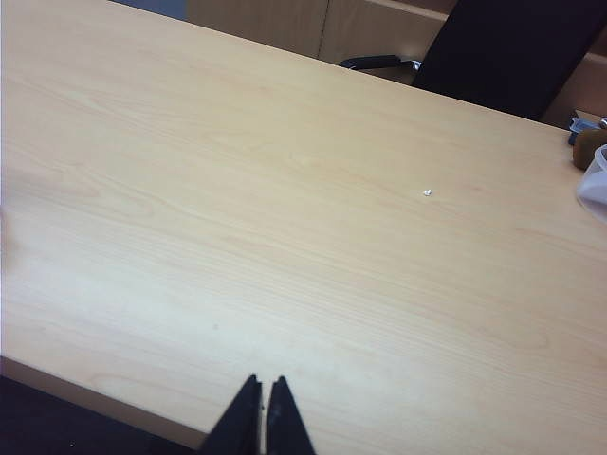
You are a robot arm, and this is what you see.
Q1. The point at (489, 346) or the point at (81, 145), farther from camera?
A1. point at (81, 145)

Q2. I need to know: is the point at (220, 142) nearer the camera than the point at (457, 142) is? (yes/no)
A2. yes

Q3. Report the depth value at the point at (504, 215). Report lengths in centimetres. Digits only.
A3. 62

Q4. depth of the point at (97, 18)
Report lengths in centimetres. Digits only.
A4. 89

Q5. what is distance between the point at (504, 215) and the point at (220, 142)
Report lengths in centimetres. Digits only.
A5. 42

Q6. Estimate how far from the lens the point at (285, 251) is. Report lengths in centimetres. Digits only.
A6. 47

